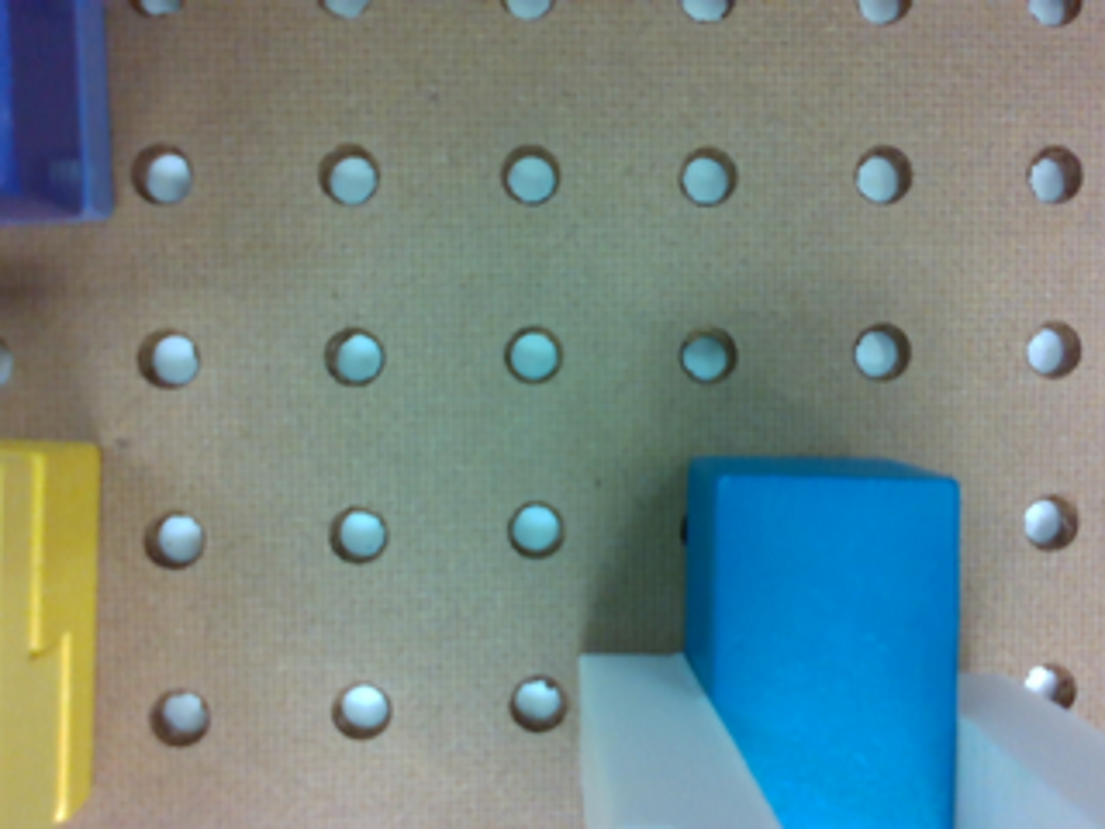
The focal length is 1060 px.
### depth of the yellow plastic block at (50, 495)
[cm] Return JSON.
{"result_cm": 13.2}

